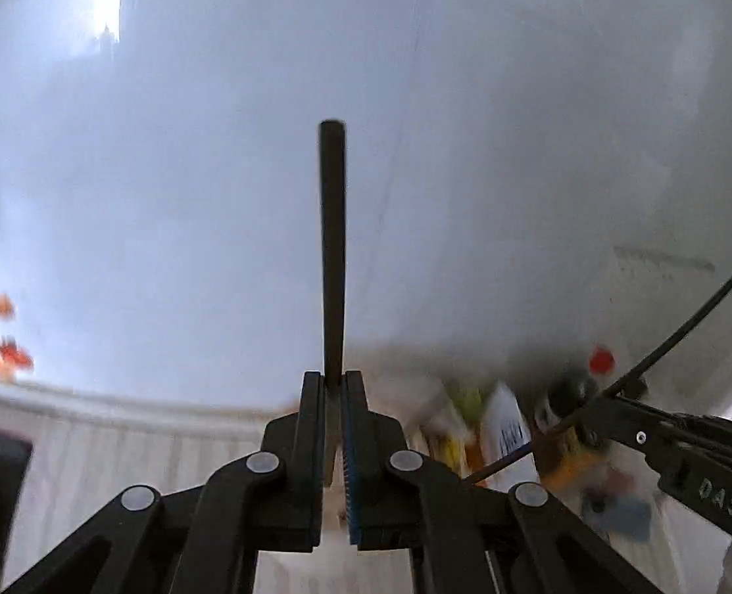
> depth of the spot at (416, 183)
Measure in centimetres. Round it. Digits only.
32
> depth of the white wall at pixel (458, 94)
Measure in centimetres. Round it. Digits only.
28
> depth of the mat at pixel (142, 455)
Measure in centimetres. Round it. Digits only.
43
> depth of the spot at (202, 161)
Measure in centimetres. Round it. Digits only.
26
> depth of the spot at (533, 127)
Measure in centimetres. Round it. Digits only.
31
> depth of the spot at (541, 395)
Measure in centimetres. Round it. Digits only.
55
